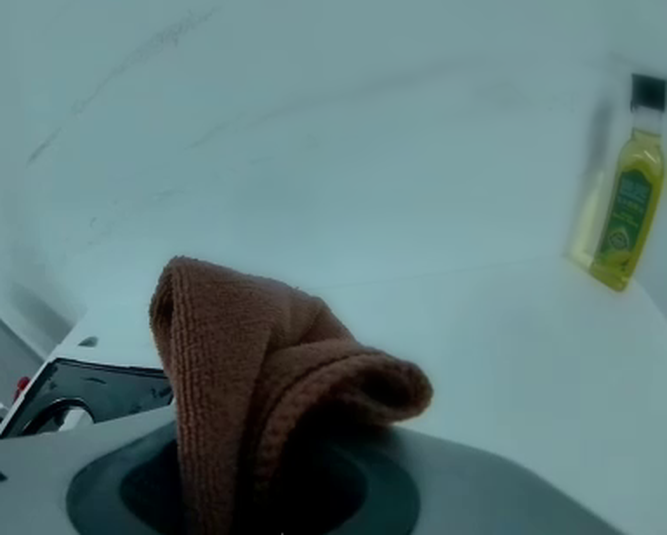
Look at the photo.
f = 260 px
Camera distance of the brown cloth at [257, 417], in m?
0.066 meters.
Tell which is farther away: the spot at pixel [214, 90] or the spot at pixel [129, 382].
The spot at pixel [214, 90].
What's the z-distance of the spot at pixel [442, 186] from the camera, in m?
0.254 meters.
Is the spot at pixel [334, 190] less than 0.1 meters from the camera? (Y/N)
N.
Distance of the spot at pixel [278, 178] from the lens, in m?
0.248 meters.
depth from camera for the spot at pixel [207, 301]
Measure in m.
0.069 meters.
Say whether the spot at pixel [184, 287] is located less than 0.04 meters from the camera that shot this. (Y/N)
N.
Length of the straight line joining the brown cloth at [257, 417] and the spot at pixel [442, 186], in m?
0.255 meters.
